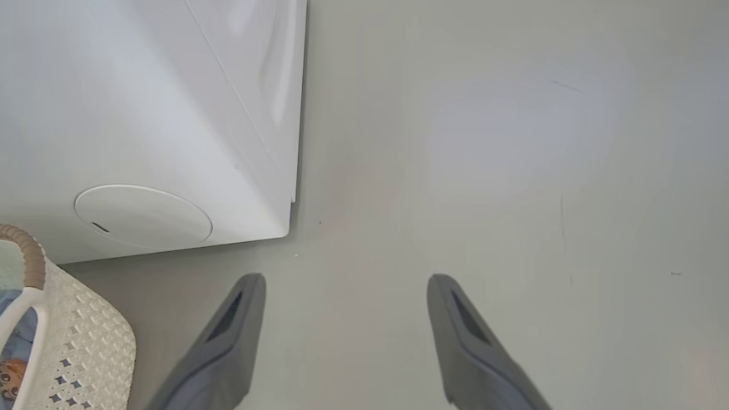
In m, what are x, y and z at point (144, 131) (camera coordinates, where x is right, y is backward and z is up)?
(-0.132, -0.238, 0.044)

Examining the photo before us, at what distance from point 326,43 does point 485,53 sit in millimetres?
190

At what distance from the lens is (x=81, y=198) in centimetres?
29.4

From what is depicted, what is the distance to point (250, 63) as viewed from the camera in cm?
31.4

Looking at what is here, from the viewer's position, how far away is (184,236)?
0.358 meters

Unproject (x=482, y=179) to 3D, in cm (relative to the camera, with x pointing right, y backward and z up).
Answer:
(10.6, -38.1, 2.3)

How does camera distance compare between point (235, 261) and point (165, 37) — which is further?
point (235, 261)

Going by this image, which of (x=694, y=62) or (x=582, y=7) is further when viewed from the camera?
(x=582, y=7)

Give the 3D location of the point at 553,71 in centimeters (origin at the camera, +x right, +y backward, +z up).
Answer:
(18.7, -42.5, 13.2)

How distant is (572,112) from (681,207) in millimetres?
121

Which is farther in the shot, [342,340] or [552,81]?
[552,81]

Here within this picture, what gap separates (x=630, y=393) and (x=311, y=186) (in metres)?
0.302

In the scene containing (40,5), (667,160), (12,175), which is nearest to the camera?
(40,5)

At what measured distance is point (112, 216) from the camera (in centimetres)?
31.9

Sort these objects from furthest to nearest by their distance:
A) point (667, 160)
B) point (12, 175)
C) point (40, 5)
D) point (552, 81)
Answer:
point (552, 81), point (667, 160), point (12, 175), point (40, 5)

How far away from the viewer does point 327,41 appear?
0.515m

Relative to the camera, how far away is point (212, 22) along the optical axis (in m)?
0.255

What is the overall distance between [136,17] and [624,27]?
18.00 inches

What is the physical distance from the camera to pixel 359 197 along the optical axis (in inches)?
15.53

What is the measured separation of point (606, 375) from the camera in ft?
0.945

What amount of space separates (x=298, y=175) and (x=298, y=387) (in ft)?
0.667

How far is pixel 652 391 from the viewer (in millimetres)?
278

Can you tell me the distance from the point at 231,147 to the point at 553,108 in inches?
11.97
